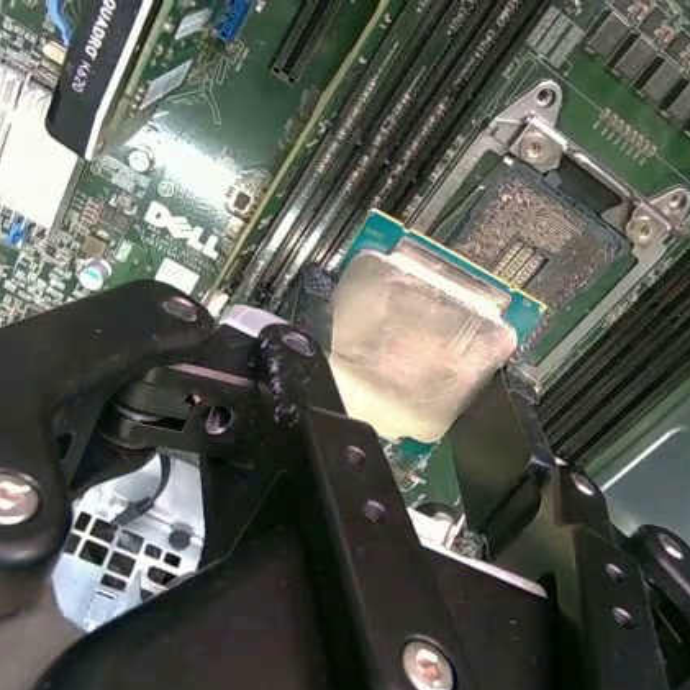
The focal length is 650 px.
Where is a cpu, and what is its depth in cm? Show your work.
Location: (423, 336)
Opposite edges: (332, 293), (482, 382)
Size in pixels = sqrt((482 - 332)**2 + (382 - 293)**2) = 174 px
Actual size ~ 4.0 cm
Distance from the camera = focal length * actual size / size in pixels = 650 * 4.0 / 174 = 14.9 cm
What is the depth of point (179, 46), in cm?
14.1
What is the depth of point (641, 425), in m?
0.256
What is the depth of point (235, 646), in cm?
6.2
